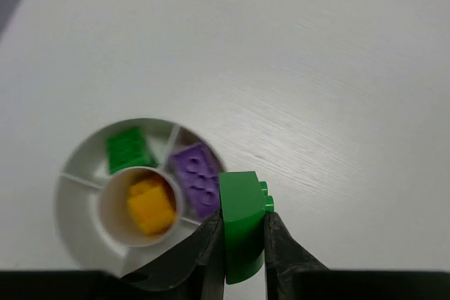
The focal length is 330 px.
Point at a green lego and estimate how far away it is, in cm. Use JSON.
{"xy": [127, 149], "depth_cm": 27.7}
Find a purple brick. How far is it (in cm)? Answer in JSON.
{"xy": [193, 165], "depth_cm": 28.9}
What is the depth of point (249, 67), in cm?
37.8
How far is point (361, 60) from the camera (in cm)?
39.5
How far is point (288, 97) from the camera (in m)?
0.383
